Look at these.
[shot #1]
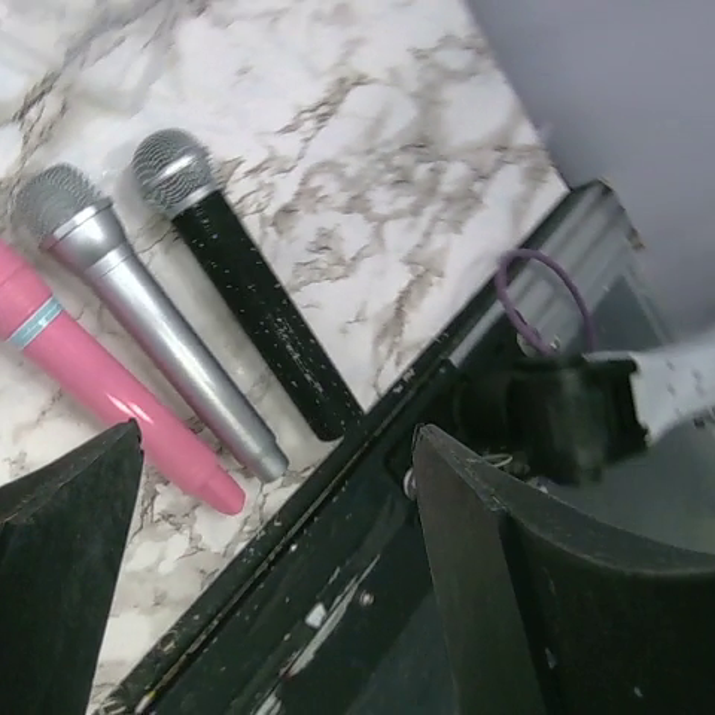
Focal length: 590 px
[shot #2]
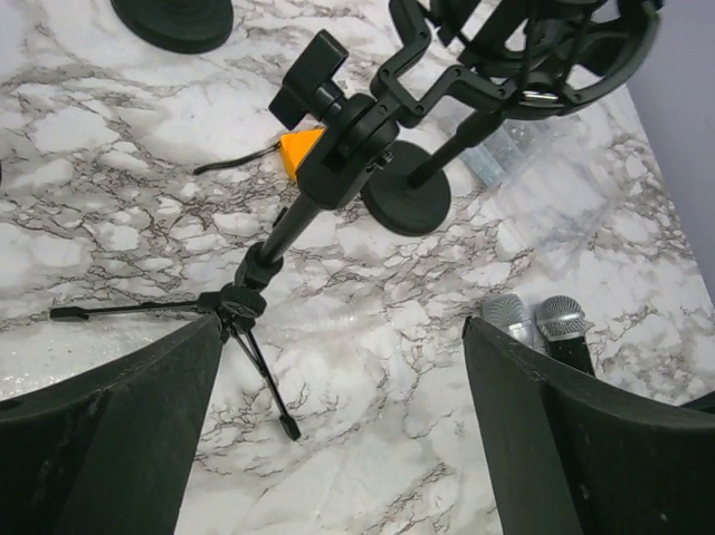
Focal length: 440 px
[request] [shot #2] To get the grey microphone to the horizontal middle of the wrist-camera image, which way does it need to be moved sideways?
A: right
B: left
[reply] B
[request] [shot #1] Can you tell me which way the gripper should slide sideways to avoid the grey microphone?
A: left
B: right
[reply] B
